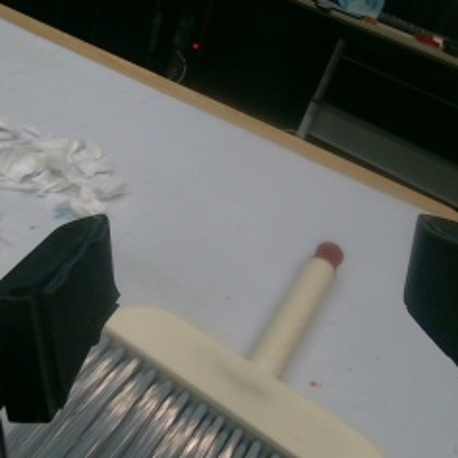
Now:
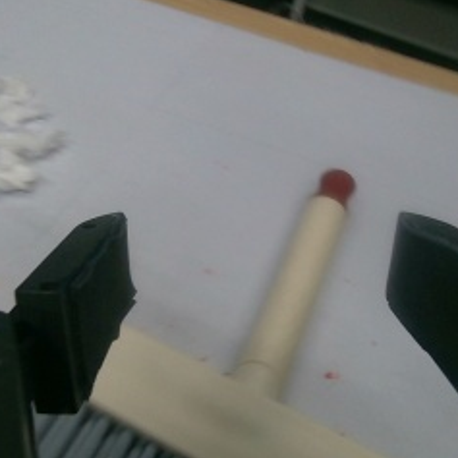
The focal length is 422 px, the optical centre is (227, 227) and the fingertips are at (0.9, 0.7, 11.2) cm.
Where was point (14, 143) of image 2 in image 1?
[91, 185]
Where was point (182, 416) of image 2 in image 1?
[202, 367]
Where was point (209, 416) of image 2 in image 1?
[225, 375]
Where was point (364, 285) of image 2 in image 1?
[344, 328]
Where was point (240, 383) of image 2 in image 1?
[252, 363]
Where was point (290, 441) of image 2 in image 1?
[286, 408]
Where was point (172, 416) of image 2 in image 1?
[193, 365]
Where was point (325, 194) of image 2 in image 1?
[322, 256]
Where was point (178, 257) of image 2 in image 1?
[204, 284]
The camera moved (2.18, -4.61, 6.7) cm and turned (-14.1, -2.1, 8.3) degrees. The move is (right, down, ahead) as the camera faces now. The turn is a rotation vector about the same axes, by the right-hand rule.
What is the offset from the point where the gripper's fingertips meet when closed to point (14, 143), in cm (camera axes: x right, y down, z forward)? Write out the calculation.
Same point in image 1: (91, 185)
Lens distortion: small
With the camera's turn undone = (91, 185) rotated by (14.1, 2.1, -8.3) degrees = (89, 97)
Shift in x = 89 − 14 = 75 px
Pixels from centre = 89 − 227 = -138 px
Depth = (focal length × move right − pixels from centre × move ahead) / shift = (422 × 2.18 − (-138) × 6.7) / 75 = (919.96 − (-924.6)) / 75 = 1844.56 / 75 = 24.6 cm
Right of the camera = (x − centre x) × depth / focal length = (14 − 227) × 24.6 / 422 = -12.4 cm
Down from the camera = (y − centre y) × depth / focal length = (143 − 227) × 24.6 / 422 = -4.9 cm
Offset = (right, down, depth) − fingertips = (-12.4, -4.9, 24.6) − (0.9, 0.7, 11.2) = (-13.3, -5.6, 13.4) cm
Would closing now pinch that exact spot? no
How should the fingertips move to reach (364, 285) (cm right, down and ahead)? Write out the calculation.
Same point in image 1: (344, 328)
Lens distortion: small
With the camera's turn undone = (344, 328) rotated by (14.1, 2.1, -8.3) degrees = (364, 204)
Shift in y = 204 − 285 = -81 px
Pixels from centre = 204 − 227 = -23 px
Depth = (focal length × move down − pixels from centre × move ahead) / shift = (422 × (-4.61) − (-23) × 6.7) / (-81) = (-1945.42 − (-154.1)) / (-81) = -1791.32 / (-81) = 22.1 cm
Right of the camera = (x − centre x) × depth / focal length = (364 − 227) × 22.1 / 422 = 7.2 cm
Down from the camera = (y − centre y) × depth / focal length = (285 − 227) × 22.1 / 422 = 3.0 cm
Offset = (right, down, depth) − fingertips = (7.2, 3.0, 22.1) − (0.9, 0.7, 11.2) = (6.3, 2.3, 10.9) cm
Would closing now pinch that exact spot? no
